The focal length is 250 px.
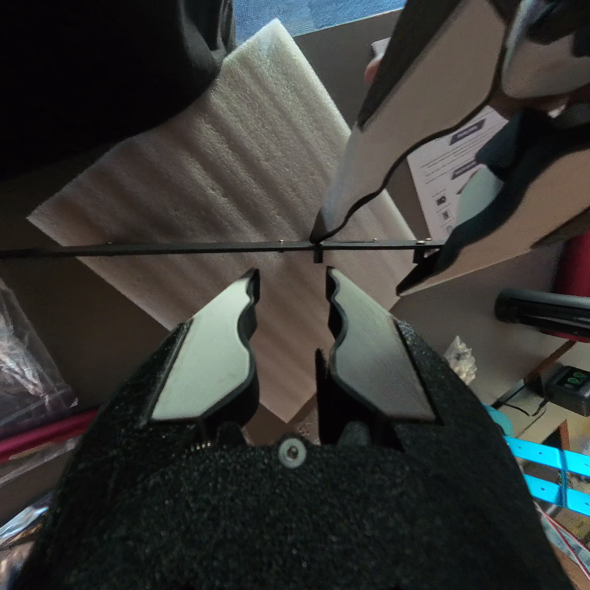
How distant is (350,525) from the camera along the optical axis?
4.2 cm

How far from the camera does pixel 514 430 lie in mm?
468

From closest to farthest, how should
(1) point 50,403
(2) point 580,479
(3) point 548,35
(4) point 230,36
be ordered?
(3) point 548,35 < (1) point 50,403 < (4) point 230,36 < (2) point 580,479

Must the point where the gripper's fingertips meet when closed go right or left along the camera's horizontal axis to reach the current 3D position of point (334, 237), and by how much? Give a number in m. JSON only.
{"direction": "right", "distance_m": 0.046}

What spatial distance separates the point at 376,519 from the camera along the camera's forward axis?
0.04 m

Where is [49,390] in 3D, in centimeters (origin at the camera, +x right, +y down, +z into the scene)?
(-21.4, 8.3, 21.5)

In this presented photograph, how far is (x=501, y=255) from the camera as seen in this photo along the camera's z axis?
11.2 centimetres

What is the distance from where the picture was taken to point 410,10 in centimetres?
7.0

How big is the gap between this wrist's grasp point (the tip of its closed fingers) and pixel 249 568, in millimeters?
128

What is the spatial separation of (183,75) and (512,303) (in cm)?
49.3

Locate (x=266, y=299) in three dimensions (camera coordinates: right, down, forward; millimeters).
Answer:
(-30, 5, 267)

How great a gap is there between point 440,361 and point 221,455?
67mm

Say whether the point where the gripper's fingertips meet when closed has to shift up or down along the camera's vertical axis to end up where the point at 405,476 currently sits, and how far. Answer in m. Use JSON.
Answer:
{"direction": "down", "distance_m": 0.050}

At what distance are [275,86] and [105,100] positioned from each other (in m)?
0.14

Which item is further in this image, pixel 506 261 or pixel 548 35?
pixel 506 261

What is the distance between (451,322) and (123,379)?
42.0 centimetres

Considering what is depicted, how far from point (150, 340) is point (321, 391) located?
199 mm

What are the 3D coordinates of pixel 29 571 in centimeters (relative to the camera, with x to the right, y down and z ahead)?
(-4.3, 4.5, 4.1)

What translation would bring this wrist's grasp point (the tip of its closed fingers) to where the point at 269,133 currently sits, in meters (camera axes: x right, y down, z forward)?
(-0.024, -0.142, 0.089)

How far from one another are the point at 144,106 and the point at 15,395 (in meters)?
0.26

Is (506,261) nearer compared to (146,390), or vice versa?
(146,390)

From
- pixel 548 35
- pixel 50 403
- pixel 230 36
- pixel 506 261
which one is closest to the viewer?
pixel 548 35

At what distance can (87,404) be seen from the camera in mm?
227

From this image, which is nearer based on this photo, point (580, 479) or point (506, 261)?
point (506, 261)

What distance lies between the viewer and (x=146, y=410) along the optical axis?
64mm

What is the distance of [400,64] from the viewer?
0.254 feet

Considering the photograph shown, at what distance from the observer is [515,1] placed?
0.06 m
